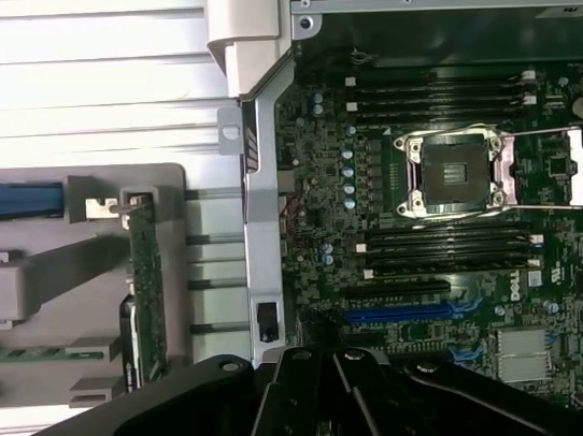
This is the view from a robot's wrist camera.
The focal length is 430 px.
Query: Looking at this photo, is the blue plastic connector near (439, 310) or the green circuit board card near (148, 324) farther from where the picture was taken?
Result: blue plastic connector
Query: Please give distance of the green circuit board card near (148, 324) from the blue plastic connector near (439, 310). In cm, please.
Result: 23.5
